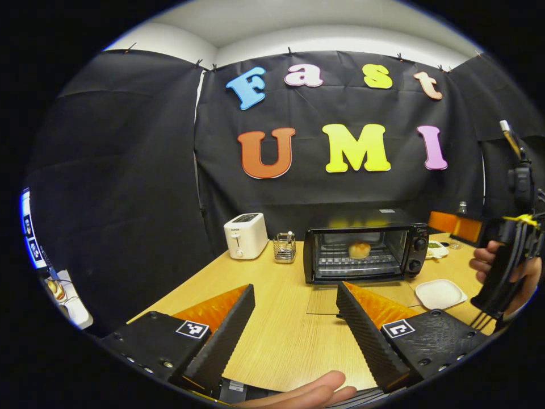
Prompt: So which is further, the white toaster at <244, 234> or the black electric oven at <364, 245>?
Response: white toaster

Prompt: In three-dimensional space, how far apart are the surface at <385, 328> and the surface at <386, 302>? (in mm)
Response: 41

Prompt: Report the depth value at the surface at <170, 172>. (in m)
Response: 0.849

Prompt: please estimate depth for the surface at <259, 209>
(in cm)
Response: 98.3

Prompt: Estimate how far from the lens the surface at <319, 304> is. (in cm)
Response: 37.2

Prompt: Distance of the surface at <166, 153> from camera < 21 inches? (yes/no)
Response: No

